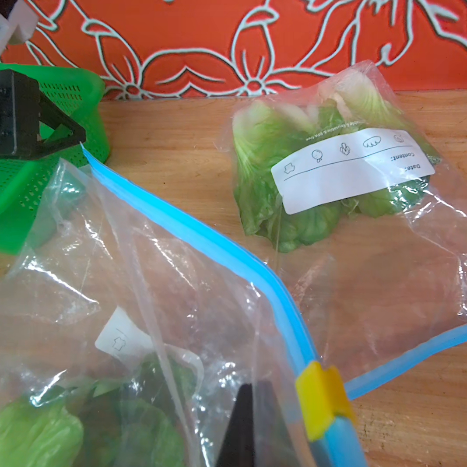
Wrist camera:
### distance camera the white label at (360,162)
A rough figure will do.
approx. 27 cm

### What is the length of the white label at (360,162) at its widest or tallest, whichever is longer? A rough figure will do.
approx. 14 cm

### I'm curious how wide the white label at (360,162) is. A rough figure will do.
approx. 6 cm

